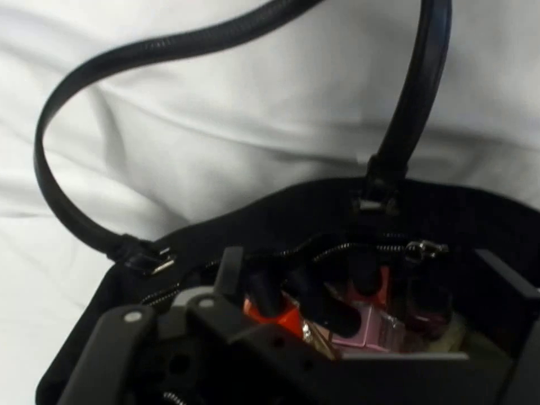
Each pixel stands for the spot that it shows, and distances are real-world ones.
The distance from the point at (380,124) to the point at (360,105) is 1.7 centimetres.
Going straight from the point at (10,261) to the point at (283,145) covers 25.2 centimetres.
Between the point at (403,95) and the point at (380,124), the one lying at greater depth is the point at (380,124).
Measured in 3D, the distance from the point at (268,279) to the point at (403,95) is 13.0 centimetres.
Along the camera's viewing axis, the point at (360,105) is 25.0 centimetres out.
